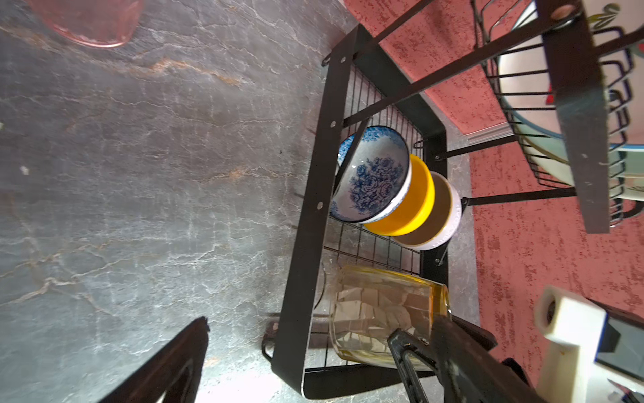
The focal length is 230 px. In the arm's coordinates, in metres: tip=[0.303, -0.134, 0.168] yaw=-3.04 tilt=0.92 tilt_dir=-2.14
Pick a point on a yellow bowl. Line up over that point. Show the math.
Yellow bowl: at (408, 217)
Going straight down, the gripper lands at: (210, 287)
Gap right in the picture: about 0.193 m
Gap up in the picture: about 0.067 m
Picture right, in the arm's axes = (cos(yaw), sin(yaw)) = (cos(-3.04), sin(-3.04)) = (-0.995, -0.101)
Picture up, in the arm's axes = (-sin(yaw), cos(yaw)) = (0.101, -0.995)
Move = gap right * picture right + gap up * picture up = 0.193 * (-0.995, -0.101) + 0.067 * (0.101, -0.995) = (-0.185, -0.086) m
Target = tip + move = (0.303, -0.134) + (-0.185, -0.086) = (0.118, -0.220) m
Length of the move = sqrt((-0.185)^2 + (-0.086)^2) = 0.204 m
Lined up to begin with (within 0.02 m)? 0.204 >= 0.02, so no
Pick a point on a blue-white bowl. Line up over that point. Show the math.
Blue-white bowl: at (374, 185)
Going straight down, the gripper lands at: (210, 287)
Gap right in the picture: about 0.181 m
Gap up in the picture: about 0.111 m
Picture right, in the arm's axes = (cos(yaw), sin(yaw)) = (cos(-3.04), sin(-3.04)) = (-0.995, -0.101)
Picture up, in the arm's axes = (-sin(yaw), cos(yaw)) = (0.101, -0.995)
Move = gap right * picture right + gap up * picture up = 0.181 * (-0.995, -0.101) + 0.111 * (0.101, -0.995) = (-0.169, -0.129) m
Target = tip + move = (0.303, -0.134) + (-0.169, -0.129) = (0.134, -0.263) m
Length of the move = sqrt((-0.169)^2 + (-0.129)^2) = 0.213 m
Lined up to begin with (within 0.02 m)? 0.213 >= 0.02, so no
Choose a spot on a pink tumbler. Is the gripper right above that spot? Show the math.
Pink tumbler: at (97, 23)
Going straight down, the gripper lands at: (210, 287)
Gap right in the picture: about -0.106 m
Gap up in the picture: about 0.203 m
Picture right, in the arm's axes = (cos(yaw), sin(yaw)) = (cos(-3.04), sin(-3.04)) = (-0.995, -0.101)
Picture up, in the arm's axes = (-sin(yaw), cos(yaw)) = (0.101, -0.995)
Move = gap right * picture right + gap up * picture up = -0.106 * (-0.995, -0.101) + 0.203 * (0.101, -0.995) = (0.126, -0.191) m
Target = tip + move = (0.303, -0.134) + (0.126, -0.191) = (0.429, -0.325) m
Length of the move = sqrt(0.126^2 + (-0.191)^2) = 0.229 m
Lined up (within 0.02 m)? 0.229 >= 0.02, so no
